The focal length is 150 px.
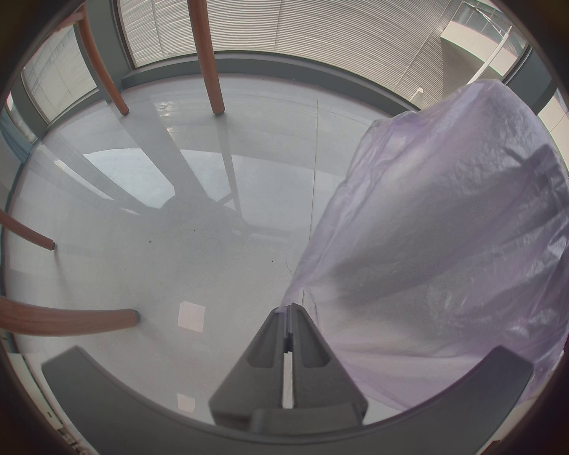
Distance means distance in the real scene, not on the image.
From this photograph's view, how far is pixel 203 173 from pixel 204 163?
0.02 metres

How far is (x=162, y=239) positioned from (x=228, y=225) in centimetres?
10.7

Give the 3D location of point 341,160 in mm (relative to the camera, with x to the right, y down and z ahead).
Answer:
(111, -130, 276)

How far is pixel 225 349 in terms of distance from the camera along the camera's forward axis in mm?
165

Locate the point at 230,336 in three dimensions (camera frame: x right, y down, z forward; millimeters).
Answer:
(-72, 145, 172)

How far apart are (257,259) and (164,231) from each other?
0.15 m

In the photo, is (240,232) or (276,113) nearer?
(240,232)

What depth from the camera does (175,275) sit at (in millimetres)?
183

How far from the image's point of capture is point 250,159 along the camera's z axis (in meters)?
0.25

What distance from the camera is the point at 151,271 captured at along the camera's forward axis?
0.18m

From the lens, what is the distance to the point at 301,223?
228 millimetres

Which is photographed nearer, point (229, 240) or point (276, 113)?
point (229, 240)

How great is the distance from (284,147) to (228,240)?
7.57 inches

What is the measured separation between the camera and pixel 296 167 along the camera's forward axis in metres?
0.26

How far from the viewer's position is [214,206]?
0.710 ft

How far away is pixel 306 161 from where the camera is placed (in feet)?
0.86

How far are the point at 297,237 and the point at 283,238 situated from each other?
2.0cm

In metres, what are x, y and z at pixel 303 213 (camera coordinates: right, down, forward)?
(0.029, -0.022, 0.233)

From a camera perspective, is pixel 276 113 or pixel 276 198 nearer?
pixel 276 198

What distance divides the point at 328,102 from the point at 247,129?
0.812ft

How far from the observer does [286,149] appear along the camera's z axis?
264 millimetres
